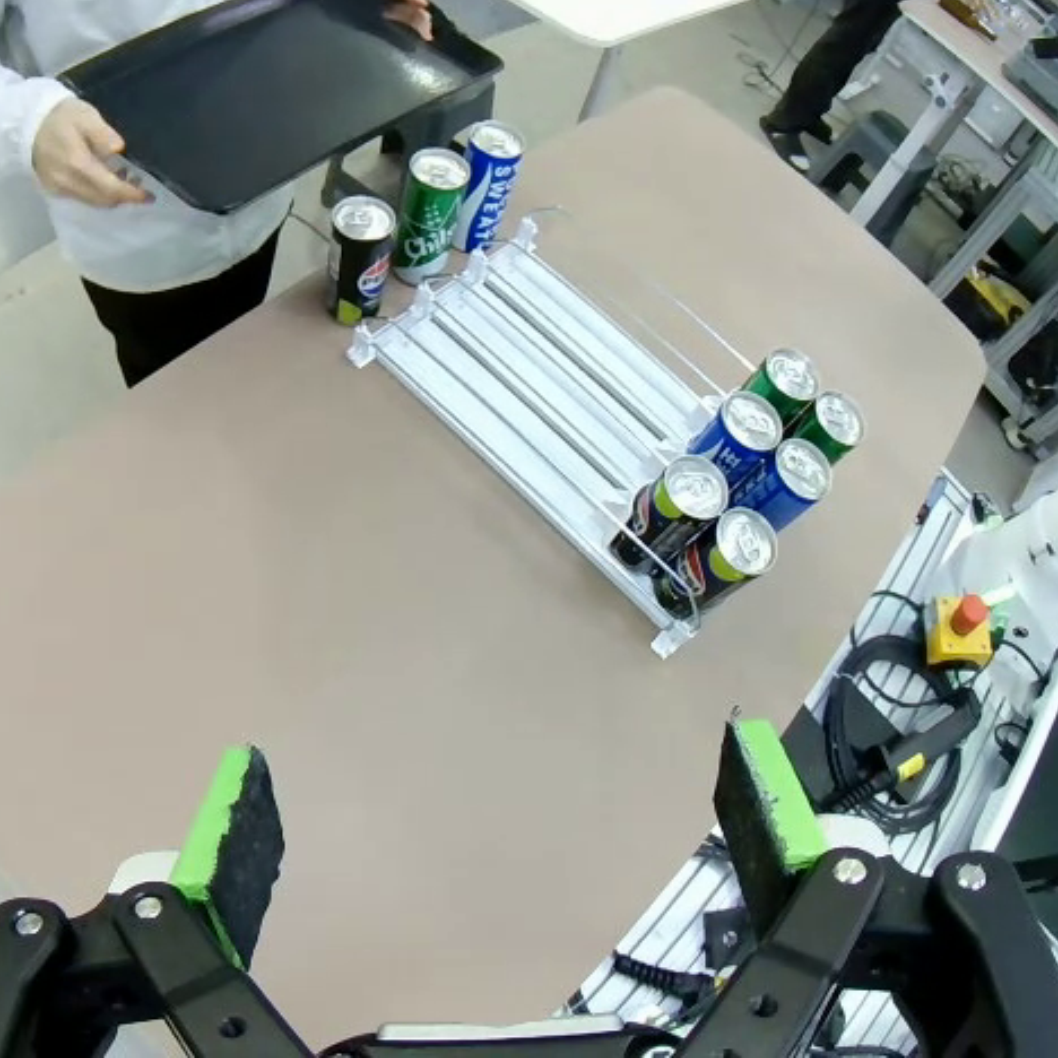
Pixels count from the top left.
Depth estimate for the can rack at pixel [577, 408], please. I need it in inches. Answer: The depth is 28.8 in.
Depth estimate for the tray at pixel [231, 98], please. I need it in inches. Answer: The depth is 23.6 in.
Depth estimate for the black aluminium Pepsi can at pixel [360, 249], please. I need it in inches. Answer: The depth is 25.1 in.
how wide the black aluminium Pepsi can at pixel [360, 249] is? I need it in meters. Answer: About 0.050 m.
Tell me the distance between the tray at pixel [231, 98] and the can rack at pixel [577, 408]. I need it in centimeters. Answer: 41.3 cm
